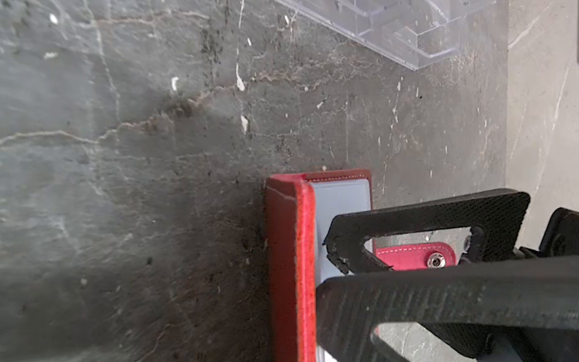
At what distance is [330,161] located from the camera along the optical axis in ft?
0.659

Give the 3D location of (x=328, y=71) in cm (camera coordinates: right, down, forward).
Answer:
(1.8, -4.5, 20.3)

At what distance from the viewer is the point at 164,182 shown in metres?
0.122

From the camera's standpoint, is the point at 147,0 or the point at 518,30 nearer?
the point at 147,0

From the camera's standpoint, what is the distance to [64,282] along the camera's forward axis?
0.321ft

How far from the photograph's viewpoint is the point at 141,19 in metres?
0.121

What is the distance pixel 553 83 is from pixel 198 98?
0.748m

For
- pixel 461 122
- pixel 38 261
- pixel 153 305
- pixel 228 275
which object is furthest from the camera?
pixel 461 122

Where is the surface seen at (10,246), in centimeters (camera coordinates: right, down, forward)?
(-5.6, 1.3, 9.0)

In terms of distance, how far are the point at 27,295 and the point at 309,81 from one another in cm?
13.1

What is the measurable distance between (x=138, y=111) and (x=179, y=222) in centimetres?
3.0

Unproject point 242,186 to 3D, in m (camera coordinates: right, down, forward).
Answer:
(-0.016, 0.002, 0.149)

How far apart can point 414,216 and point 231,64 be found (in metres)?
0.086

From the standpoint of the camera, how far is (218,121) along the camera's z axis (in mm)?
142

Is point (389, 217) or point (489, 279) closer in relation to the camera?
point (489, 279)

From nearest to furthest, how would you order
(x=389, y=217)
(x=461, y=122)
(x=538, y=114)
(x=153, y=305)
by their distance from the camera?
(x=153, y=305)
(x=389, y=217)
(x=461, y=122)
(x=538, y=114)

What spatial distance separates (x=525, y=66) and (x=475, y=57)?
12.80 inches

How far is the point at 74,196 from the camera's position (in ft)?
0.333

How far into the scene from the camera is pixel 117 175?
11.1cm

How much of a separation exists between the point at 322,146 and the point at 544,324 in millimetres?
122

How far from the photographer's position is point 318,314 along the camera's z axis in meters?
0.107

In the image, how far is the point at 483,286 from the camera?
0.096m

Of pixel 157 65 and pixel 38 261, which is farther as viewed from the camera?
pixel 157 65
